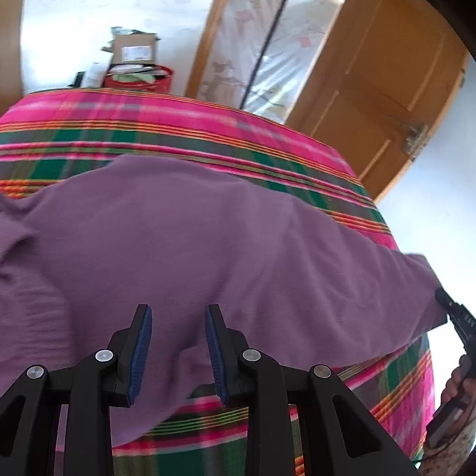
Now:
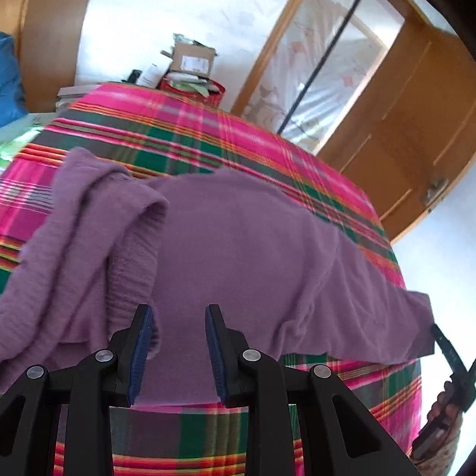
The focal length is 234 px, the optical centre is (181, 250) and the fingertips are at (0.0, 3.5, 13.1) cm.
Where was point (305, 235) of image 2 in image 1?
[233, 213]
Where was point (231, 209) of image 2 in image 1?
[131, 203]
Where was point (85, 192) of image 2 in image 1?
out of view
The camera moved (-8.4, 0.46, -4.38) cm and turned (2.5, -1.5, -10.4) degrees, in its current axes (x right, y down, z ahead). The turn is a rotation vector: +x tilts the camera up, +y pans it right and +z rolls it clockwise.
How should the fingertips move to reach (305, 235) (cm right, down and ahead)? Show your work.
Match in image 1: (233, 213)
Lens distortion: too large to triangulate
Depth ≈ 22.7 cm
Right of the camera ≈ 13.4 cm
Down from the camera ≈ -1.6 cm
From the fingertips = (right, down, depth) - fingertips = (13.4, -1.6, 22.7) - (0.0, 3.5, 13.1) = (13.4, -5.1, 9.6) cm
Would closing now pinch that exact spot? no
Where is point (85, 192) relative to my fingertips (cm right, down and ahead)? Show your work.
Match in image 1: out of view, so can't triangulate
Depth ≈ 13.6 cm
Right of the camera ≈ -6.0 cm
Down from the camera ≈ -3.7 cm
From the fingertips = (right, down, depth) - fingertips = (-6.0, -3.7, 13.6) - (0.0, 3.5, 13.1) = (-6.0, -7.2, 0.5) cm
Would closing now pinch that exact spot? no
